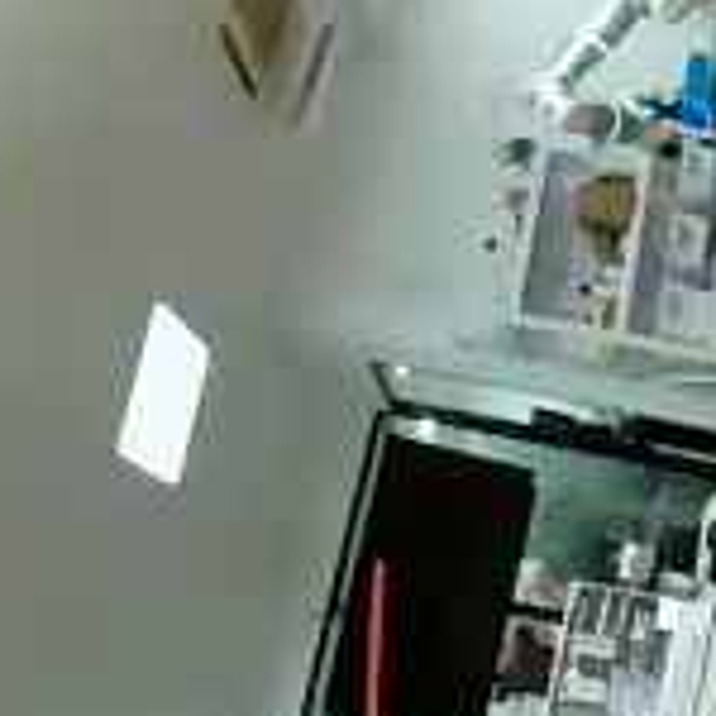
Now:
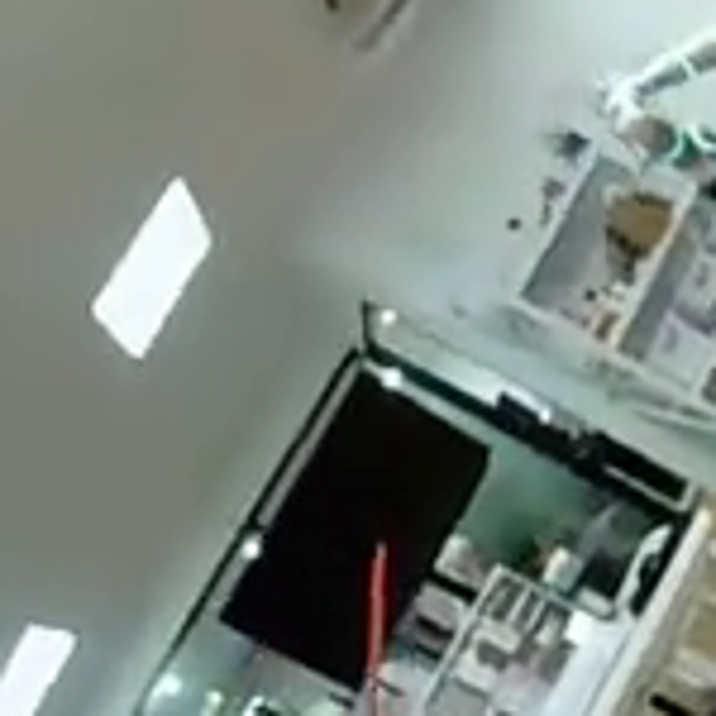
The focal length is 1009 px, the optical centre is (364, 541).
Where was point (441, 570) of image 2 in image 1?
[522, 600]
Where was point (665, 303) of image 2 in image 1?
[658, 272]
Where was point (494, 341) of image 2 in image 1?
[508, 361]
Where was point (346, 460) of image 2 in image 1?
[400, 522]
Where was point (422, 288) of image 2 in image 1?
[424, 332]
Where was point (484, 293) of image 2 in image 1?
[484, 318]
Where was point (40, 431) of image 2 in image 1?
[103, 581]
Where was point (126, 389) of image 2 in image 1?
[170, 516]
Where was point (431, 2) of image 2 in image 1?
[344, 57]
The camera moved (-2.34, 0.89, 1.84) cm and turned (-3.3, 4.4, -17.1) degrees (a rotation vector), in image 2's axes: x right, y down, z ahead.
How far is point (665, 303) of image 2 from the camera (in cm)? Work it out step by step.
In image 1: (658, 272)
Lens distortion: too large to triangulate
Depth ≈ 426.8 cm
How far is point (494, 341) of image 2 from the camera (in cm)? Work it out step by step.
In image 1: (508, 361)
Lens distortion: small
With the camera's turn undone = (508, 361) rotated by (3.3, -4.4, 17.1) degrees = (487, 342)
Shift in x = 487 - 494 = -7 px, too small to triangulate
Depth ≈ 476.1 cm
